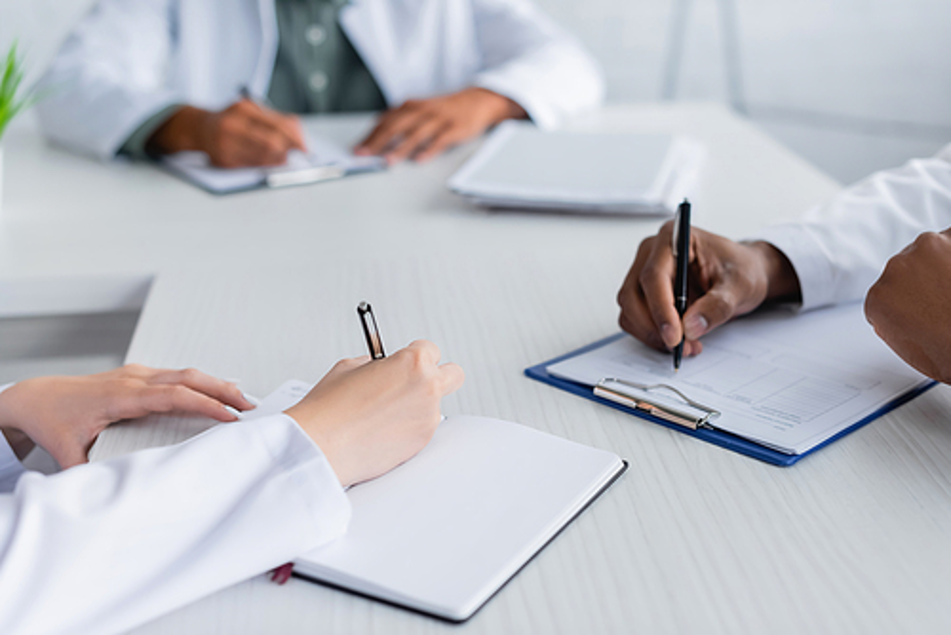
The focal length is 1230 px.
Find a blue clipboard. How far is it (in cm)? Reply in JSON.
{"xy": [704, 432], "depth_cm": 86.6}
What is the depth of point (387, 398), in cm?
83.4
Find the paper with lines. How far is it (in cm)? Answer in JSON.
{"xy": [769, 373], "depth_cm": 94.4}
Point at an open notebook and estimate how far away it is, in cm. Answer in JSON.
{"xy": [438, 506], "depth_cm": 78.5}
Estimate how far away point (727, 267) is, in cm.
103.6
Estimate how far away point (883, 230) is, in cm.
112.7
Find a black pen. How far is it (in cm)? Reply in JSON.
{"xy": [681, 269], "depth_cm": 97.7}
